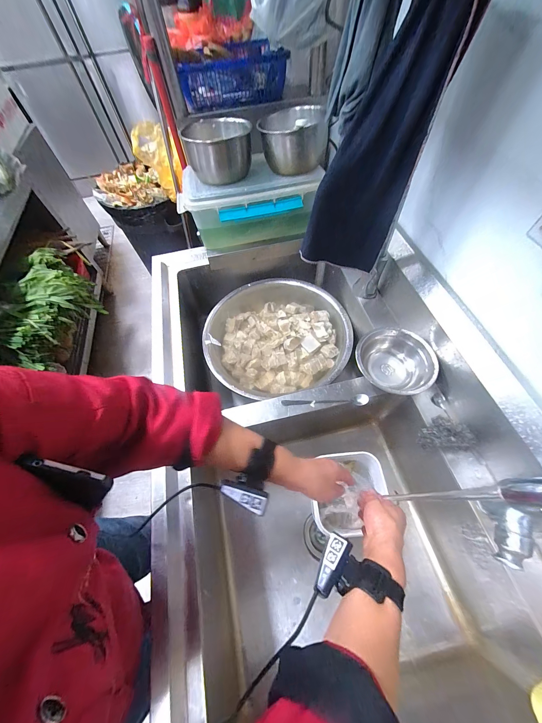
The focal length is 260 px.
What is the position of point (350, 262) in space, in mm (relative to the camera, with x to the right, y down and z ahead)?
(187, -232, 602)

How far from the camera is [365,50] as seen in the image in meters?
0.48

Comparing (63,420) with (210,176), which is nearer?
(63,420)

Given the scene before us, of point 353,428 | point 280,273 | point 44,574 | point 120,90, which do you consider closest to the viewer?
point 44,574

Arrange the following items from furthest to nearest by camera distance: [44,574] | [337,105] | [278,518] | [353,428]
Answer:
[353,428] > [278,518] > [337,105] > [44,574]

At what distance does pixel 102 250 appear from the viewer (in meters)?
2.19

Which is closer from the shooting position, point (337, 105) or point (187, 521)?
point (187, 521)

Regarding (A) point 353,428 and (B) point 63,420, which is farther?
(A) point 353,428

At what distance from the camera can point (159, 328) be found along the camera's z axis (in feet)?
3.48

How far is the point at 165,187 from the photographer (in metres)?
1.05

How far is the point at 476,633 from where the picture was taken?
0.55 meters

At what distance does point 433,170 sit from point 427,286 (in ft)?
0.78

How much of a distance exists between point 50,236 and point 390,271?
1.87 m

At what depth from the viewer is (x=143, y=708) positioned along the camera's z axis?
0.47m

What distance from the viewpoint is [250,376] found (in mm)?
801

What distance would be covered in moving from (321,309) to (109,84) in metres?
2.34

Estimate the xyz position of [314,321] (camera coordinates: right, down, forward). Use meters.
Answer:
(0.146, -0.135, 0.863)

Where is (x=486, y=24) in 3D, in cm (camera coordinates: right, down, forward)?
(31.6, -49.5, 37.7)

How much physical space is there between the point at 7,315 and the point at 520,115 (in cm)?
158.5

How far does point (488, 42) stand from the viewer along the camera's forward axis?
0.39 m

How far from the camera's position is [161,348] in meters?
1.12

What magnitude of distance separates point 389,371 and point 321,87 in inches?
38.03

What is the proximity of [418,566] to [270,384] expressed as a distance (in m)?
0.60
